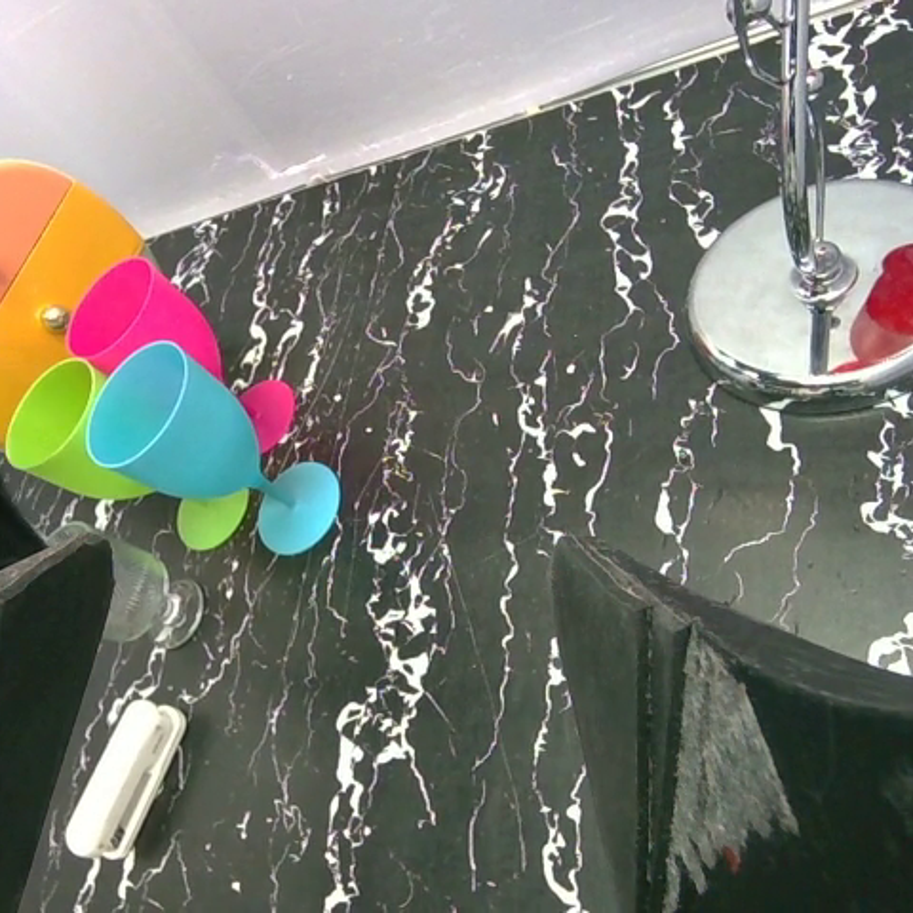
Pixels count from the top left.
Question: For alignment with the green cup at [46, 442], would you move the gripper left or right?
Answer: left

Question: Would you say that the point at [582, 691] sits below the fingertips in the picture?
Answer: yes

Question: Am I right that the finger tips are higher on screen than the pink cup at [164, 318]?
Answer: no

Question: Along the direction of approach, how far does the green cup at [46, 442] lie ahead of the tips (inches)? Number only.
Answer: 10

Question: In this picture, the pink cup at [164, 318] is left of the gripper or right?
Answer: left

